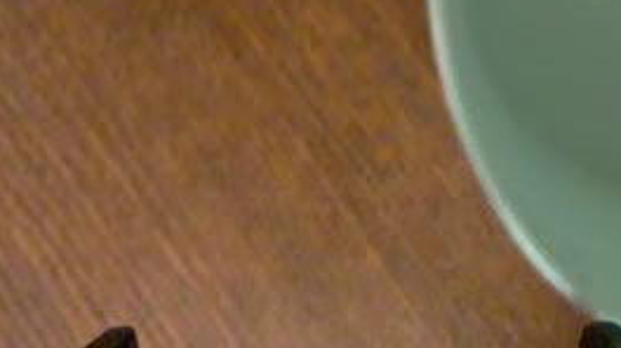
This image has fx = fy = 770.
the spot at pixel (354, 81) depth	5.5 inches
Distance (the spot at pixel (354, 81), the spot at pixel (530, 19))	1.4 inches
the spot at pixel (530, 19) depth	5.3 inches
